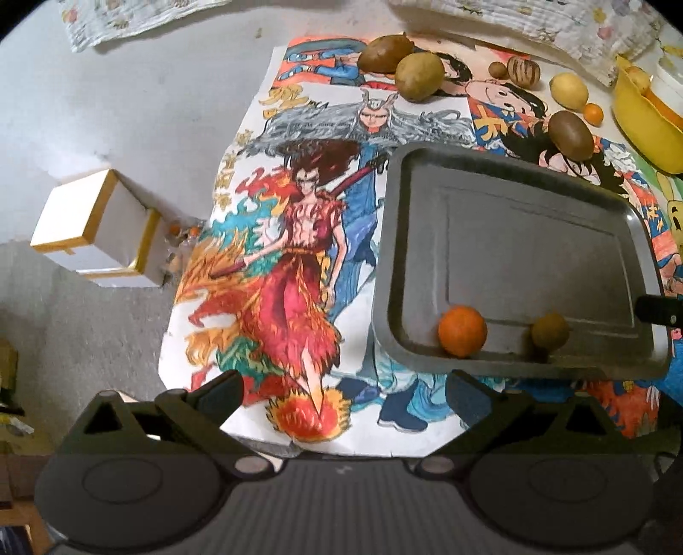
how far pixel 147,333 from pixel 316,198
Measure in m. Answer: 0.925
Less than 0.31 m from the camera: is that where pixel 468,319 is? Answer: Yes.
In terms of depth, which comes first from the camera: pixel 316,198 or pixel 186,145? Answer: pixel 316,198
